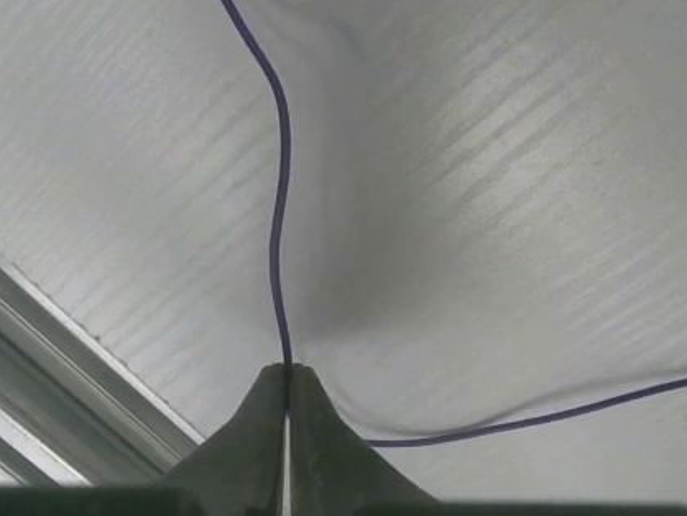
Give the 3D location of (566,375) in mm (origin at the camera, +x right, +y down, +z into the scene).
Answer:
(54, 29, 160)

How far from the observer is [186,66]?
136mm

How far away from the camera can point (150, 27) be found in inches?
5.24

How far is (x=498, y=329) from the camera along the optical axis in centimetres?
15.6

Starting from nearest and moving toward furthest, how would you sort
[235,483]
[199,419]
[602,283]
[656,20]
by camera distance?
[235,483] < [656,20] < [602,283] < [199,419]

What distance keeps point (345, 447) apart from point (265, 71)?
0.080 meters

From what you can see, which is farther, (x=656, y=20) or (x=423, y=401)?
(x=423, y=401)

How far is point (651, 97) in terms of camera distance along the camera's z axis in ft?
0.443

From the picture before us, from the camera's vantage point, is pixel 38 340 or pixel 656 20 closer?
pixel 656 20

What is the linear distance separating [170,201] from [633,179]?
3.98 inches

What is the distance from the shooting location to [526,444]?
0.169 meters

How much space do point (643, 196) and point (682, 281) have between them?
0.023 m

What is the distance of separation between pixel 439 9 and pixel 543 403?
0.316 ft

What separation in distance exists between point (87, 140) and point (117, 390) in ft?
0.229

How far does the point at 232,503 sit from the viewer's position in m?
0.071

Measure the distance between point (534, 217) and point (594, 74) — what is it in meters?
0.031

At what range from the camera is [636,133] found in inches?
5.43

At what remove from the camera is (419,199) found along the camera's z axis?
5.70 inches

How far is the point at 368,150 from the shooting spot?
141 millimetres

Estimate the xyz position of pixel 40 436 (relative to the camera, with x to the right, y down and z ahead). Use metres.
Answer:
(-0.088, 0.051, 0.175)

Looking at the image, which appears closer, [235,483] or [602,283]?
[235,483]

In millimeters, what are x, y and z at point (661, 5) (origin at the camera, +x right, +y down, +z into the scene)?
(59, -47, 129)

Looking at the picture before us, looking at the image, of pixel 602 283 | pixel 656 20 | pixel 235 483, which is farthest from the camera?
pixel 602 283
